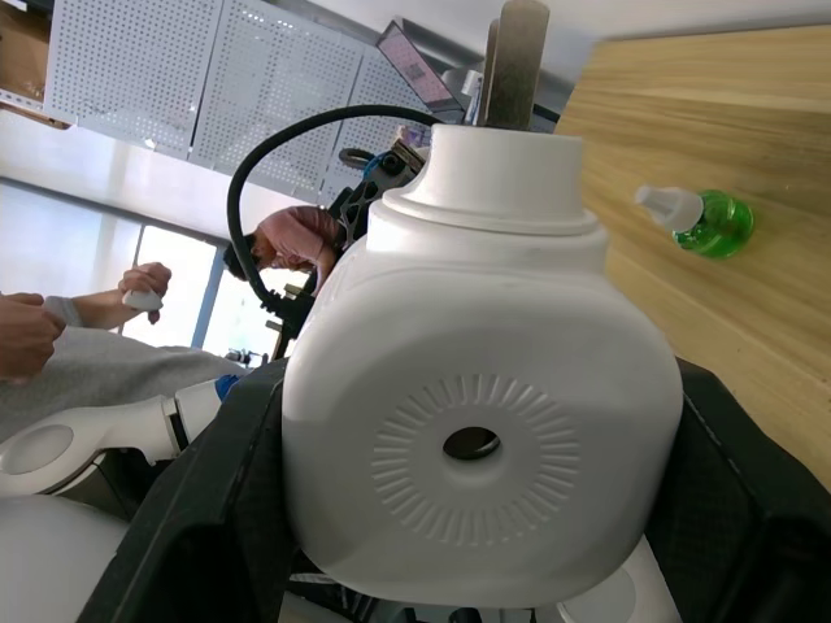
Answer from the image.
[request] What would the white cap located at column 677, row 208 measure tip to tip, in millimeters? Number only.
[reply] 40
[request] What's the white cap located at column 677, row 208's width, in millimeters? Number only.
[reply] 24
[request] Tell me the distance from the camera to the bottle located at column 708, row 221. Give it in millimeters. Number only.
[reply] 322
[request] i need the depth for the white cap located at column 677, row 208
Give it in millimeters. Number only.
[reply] 315
